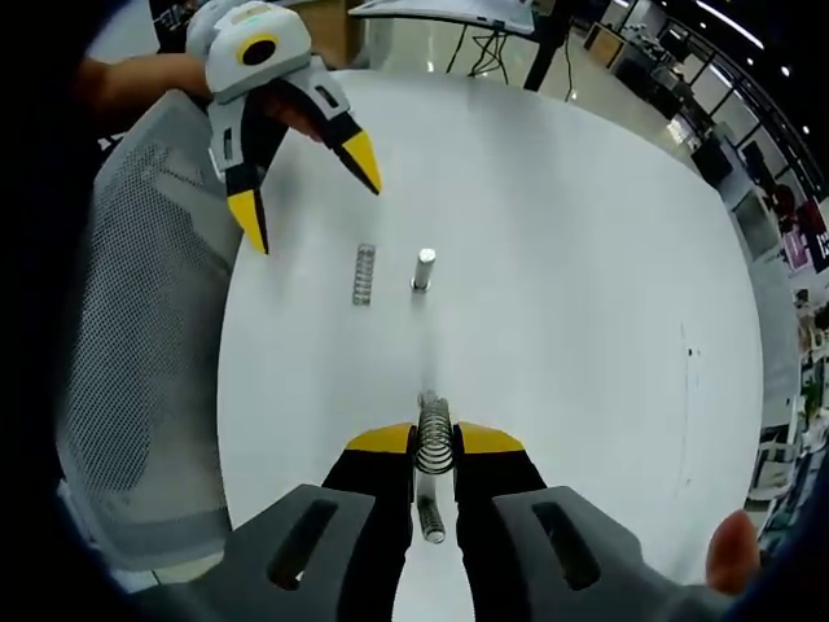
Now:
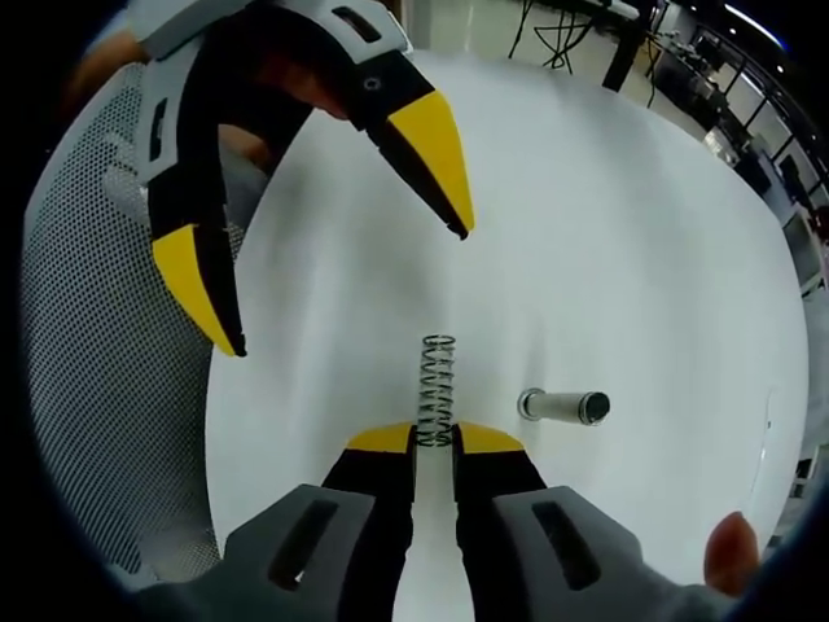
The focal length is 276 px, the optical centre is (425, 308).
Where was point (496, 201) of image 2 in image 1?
[404, 182]
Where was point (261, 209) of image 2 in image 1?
[261, 194]
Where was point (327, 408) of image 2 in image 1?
[304, 296]
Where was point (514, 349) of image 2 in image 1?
[408, 259]
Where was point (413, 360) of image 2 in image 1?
[352, 267]
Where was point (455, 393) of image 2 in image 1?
[374, 282]
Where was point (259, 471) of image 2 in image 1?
[260, 344]
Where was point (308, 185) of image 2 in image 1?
[292, 179]
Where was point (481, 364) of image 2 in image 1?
[389, 267]
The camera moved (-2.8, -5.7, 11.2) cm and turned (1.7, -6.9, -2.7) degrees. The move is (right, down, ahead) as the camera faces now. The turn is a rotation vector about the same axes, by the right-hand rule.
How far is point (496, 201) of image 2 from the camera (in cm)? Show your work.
Match in image 1: (404, 182)
Lens distortion: too large to triangulate
Depth ≈ 16.1 cm
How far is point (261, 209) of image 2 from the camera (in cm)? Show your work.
Match in image 1: (261, 194)
Lens distortion: too large to triangulate
Depth ≈ 16.2 cm
